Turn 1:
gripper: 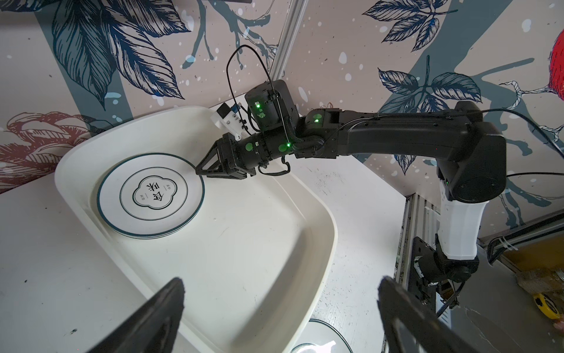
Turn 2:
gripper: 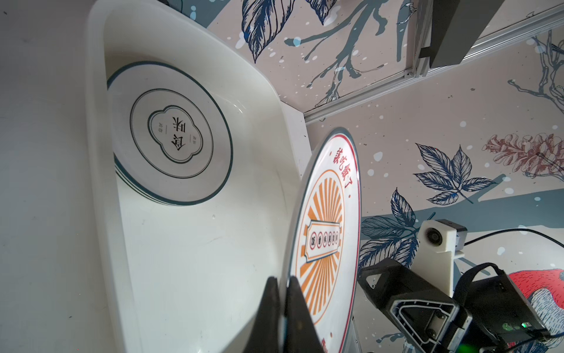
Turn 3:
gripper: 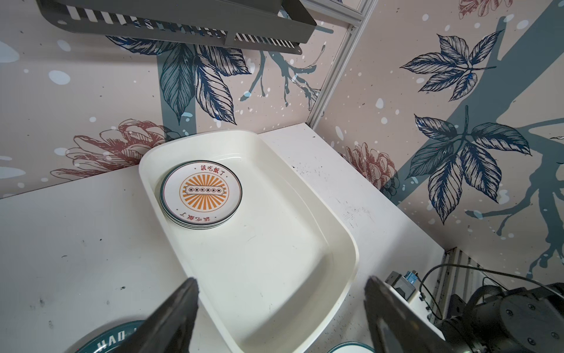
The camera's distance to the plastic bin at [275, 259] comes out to 454 mm.
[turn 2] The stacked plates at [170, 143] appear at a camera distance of 262 mm.
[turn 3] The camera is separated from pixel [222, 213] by 460 mm.
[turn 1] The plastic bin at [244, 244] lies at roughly 426 mm from the camera.
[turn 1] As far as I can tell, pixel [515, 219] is 649 mm from the camera.
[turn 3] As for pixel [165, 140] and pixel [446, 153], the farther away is pixel [446, 153].
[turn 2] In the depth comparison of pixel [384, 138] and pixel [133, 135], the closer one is pixel [133, 135].
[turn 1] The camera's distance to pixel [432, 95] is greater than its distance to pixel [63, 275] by 294 mm.
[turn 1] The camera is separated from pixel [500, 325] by 543 mm.
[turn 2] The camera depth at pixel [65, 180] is 184 mm.
